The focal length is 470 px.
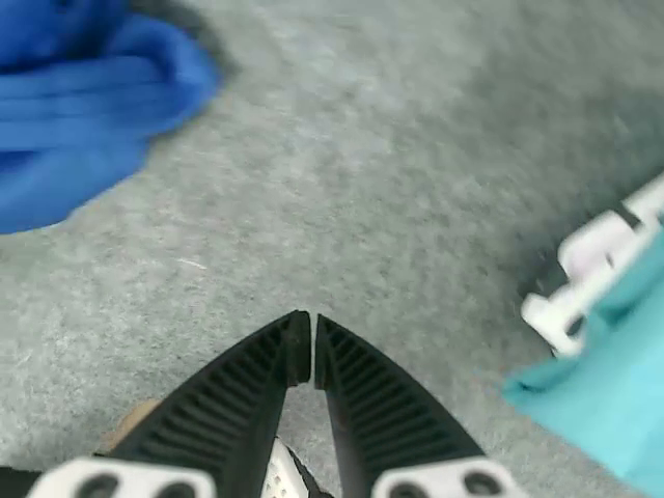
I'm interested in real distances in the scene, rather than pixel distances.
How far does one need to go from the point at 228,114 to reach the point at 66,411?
19.0 cm

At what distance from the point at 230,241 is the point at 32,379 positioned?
14.0 cm

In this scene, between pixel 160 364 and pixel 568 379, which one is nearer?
pixel 568 379

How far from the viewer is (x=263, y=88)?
0.191 meters

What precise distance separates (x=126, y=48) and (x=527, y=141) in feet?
0.541

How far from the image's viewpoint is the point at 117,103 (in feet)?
0.575

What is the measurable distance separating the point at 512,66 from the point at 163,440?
179mm

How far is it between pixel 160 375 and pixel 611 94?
0.829ft

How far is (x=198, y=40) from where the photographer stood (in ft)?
0.604

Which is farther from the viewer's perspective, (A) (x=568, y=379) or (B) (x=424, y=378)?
(B) (x=424, y=378)

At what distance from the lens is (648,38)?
18.3 cm

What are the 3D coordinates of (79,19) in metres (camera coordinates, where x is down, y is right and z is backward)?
(-0.085, -0.097, -0.172)

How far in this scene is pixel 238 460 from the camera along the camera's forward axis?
82 millimetres

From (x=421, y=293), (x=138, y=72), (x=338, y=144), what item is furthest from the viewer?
(x=421, y=293)

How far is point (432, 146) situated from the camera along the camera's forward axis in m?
0.200

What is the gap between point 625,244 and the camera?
186 millimetres

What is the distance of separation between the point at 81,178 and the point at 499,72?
0.177m

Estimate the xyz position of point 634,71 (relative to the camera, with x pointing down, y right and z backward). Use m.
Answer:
(-0.072, 0.117, -0.187)

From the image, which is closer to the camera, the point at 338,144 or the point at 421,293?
the point at 338,144

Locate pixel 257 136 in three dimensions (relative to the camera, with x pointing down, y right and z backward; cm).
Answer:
(-4.8, -3.5, -19.9)

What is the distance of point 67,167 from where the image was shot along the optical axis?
0.617 ft

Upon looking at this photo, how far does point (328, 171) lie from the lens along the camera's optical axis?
0.672ft

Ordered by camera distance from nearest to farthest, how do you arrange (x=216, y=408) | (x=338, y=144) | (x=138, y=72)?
1. (x=216, y=408)
2. (x=138, y=72)
3. (x=338, y=144)
